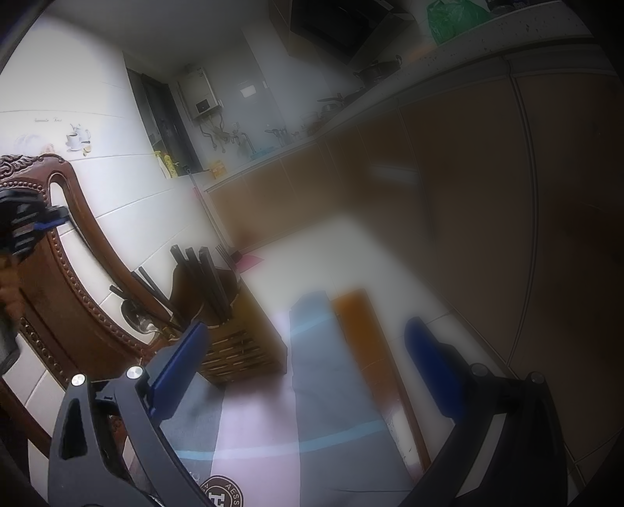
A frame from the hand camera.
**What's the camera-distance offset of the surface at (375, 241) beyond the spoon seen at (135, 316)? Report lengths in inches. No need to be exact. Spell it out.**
Fifty inches.

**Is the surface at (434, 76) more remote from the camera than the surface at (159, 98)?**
Nope.

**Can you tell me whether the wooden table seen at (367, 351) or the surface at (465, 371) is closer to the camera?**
The surface at (465, 371).

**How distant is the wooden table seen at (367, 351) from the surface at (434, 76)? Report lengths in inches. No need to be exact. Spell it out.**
Twenty inches.

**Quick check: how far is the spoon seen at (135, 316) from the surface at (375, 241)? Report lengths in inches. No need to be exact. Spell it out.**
Fifty-seven inches.

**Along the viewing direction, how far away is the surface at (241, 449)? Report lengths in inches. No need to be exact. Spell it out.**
Nine inches.

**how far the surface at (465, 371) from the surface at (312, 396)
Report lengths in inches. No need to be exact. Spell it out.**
Ten inches.

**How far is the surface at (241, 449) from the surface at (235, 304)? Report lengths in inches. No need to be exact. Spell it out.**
Eight inches.

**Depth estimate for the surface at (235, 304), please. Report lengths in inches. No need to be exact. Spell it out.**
Eleven inches.

